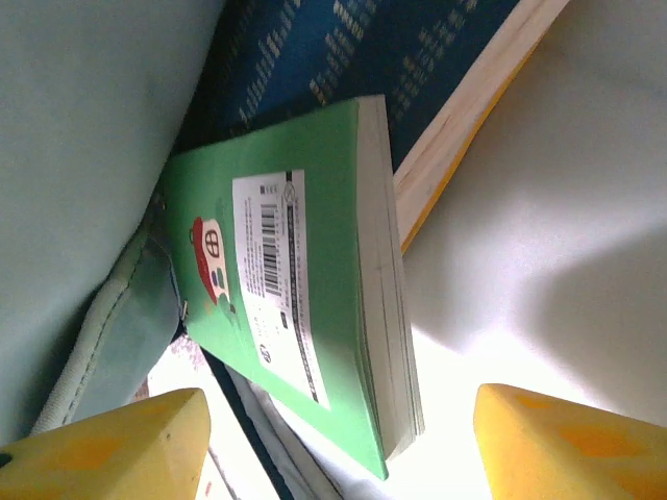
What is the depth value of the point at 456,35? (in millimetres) 81 millimetres
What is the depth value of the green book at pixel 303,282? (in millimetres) 102 millimetres
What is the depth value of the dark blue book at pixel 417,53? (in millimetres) 86 millimetres
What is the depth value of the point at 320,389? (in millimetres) 107 millimetres
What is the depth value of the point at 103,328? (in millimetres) 150 millimetres
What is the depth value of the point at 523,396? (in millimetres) 82 millimetres
